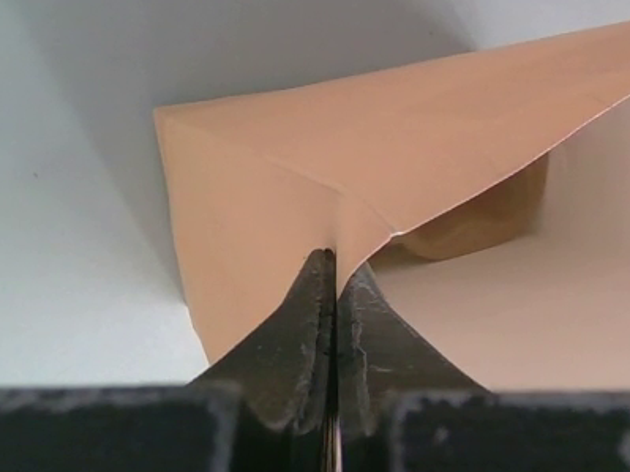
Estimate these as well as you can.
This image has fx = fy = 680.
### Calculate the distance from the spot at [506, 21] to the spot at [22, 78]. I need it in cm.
28.7 centimetres

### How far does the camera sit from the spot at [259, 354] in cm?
9.0 centimetres

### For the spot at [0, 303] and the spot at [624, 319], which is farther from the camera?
the spot at [0, 303]

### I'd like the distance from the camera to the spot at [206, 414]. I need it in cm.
3.4 centimetres

